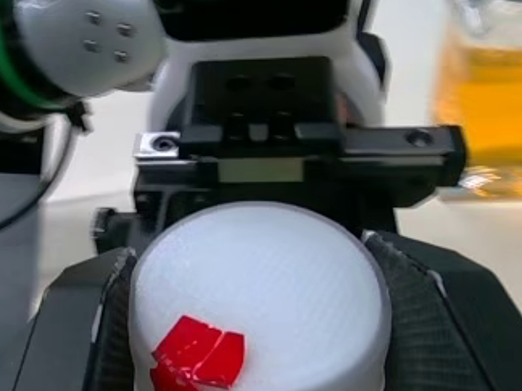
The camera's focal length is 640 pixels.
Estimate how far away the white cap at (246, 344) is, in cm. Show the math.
True span: about 3.3 cm
Endpoints: (131, 344), (387, 344)
Apparent span = 387 - 131 = 256 px
Depth = focal length * true span / apparent span = 640 * 3.3 / 256 = 8.2 cm
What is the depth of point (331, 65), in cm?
14.7
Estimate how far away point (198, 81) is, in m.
0.148
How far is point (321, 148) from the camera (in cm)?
13.7
